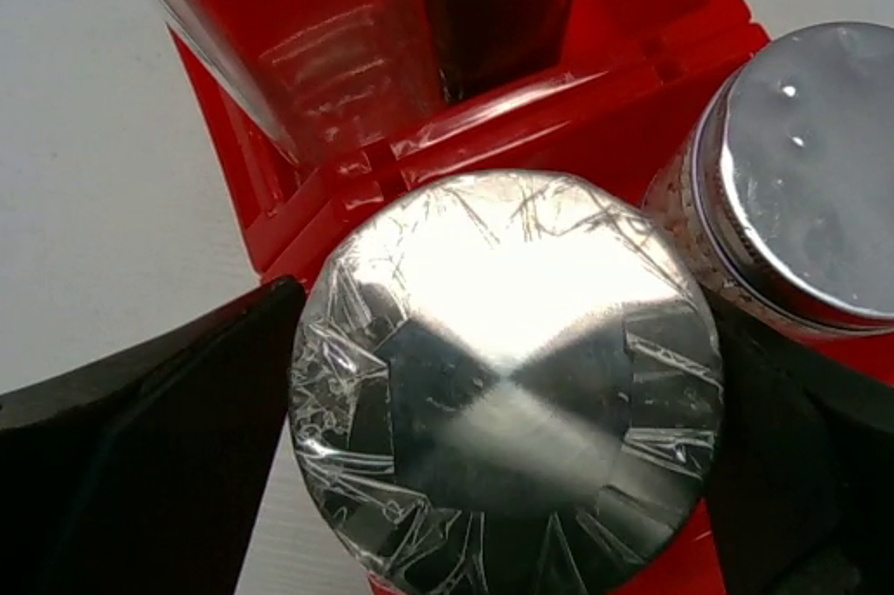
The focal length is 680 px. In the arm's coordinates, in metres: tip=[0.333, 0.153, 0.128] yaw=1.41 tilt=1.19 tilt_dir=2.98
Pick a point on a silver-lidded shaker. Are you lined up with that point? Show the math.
Silver-lidded shaker: pixel (841, 196)
Where the gripper would land, going straight down: (487, 295)
Offset right in the picture ≈ 0.062 m
Offset up in the picture ≈ 0.010 m
Picture right, in the arm's axes = (cos(yaw), sin(yaw)) = (cos(1.41), sin(1.41)) = (0.160, 0.987)
Picture up, in the arm's axes = (-sin(yaw), cos(yaw)) = (-0.987, 0.160)
Move = offset right · picture right + offset up · picture up = 0.062 · (0.160, 0.987) + 0.010 · (-0.987, 0.160) = (0.000, 0.063) m
New position = tip + move = (0.333, 0.153) + (0.000, 0.063) = (0.333, 0.216) m
Length of the move = √(0.000² + 0.063²) = 0.063 m
Lined up (within 0.02 m)? 0.063 ≥ 0.02, so no
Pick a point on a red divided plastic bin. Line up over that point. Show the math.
Red divided plastic bin: pixel (632, 89)
Where the gripper would land, going straight down: (487, 295)
Offset right in the picture ≈ 0.040 m
Offset up in the picture ≈ 0.069 m
Picture right, in the arm's axes = (cos(yaw), sin(yaw)) = (cos(1.41), sin(1.41)) = (0.160, 0.987)
Picture up, in the arm's axes = (-sin(yaw), cos(yaw)) = (-0.987, 0.160)
Move = offset right · picture right + offset up · picture up = 0.040 · (0.160, 0.987) + 0.069 · (-0.987, 0.160) = (-0.062, 0.051) m
New position = tip + move = (0.333, 0.153) + (-0.062, 0.051) = (0.271, 0.204) m
Length of the move = √((-0.062)² + 0.051²) = 0.080 m
Lined up already (within 0.02 m)? 0.080 ≥ 0.02, so no
